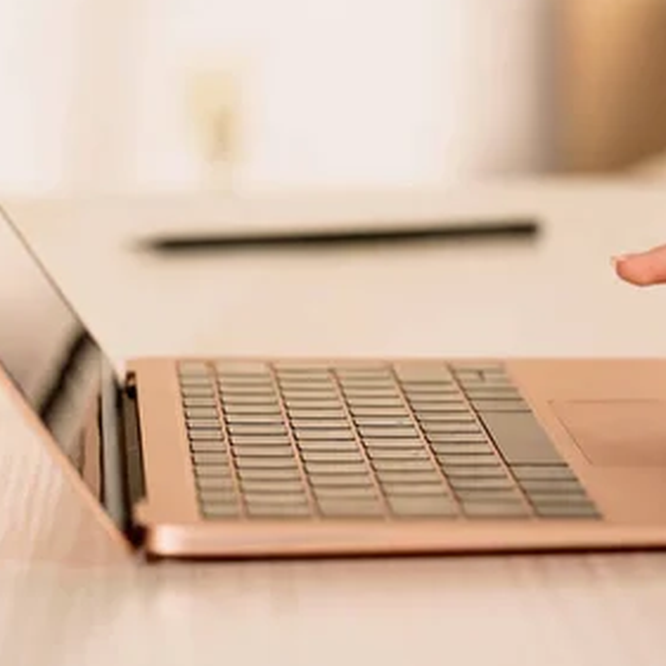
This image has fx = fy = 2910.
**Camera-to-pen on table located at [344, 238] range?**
117.9 cm

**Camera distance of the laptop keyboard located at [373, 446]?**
76.2 cm

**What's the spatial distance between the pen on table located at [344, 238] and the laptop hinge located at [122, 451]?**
42.7 cm

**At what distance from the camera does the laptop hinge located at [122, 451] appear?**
75.8 cm

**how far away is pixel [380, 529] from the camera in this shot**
69.8 cm

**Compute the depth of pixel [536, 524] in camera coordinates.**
70.4 cm

